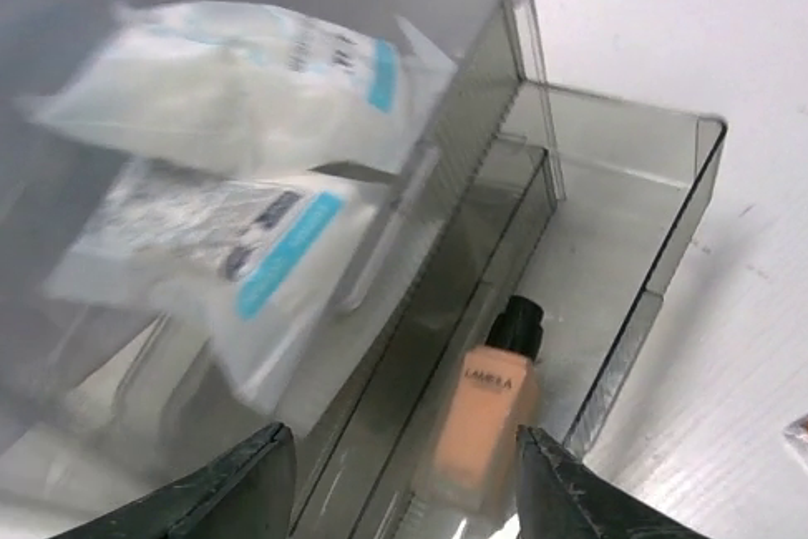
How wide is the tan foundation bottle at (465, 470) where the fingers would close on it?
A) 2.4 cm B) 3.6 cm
B
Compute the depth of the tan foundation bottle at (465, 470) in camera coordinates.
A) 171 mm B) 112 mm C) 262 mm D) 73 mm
C
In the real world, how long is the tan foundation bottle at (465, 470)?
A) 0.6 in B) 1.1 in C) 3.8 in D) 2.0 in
C
